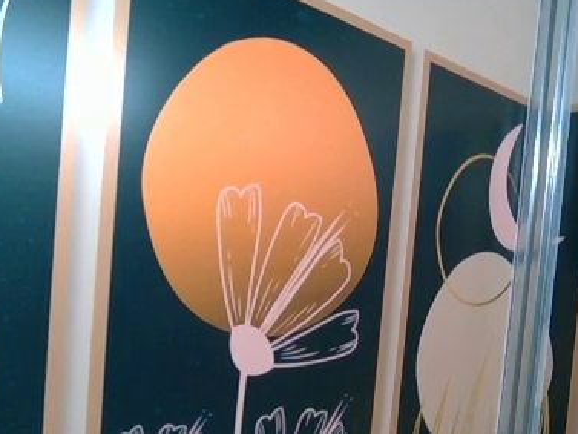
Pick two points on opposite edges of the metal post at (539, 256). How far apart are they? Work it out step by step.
True size ≈ 5.0 cm
Endpoints: (515, 254), (555, 258)
Size in the image = √((555 − 515)² + (258 − 254)²) = 40 px
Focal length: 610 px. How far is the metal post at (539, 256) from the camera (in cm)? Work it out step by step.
Depth = focal length × true size / size in the image = 610 × 5.0 / 40 = 76.2 cm
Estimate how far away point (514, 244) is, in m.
0.798
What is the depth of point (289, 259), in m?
0.555
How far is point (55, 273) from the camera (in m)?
0.423
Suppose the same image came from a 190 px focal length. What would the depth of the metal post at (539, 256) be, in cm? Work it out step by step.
Depth = focal length × true size / size in the image = 190 × 5.0 / 40 = 23.8 cm
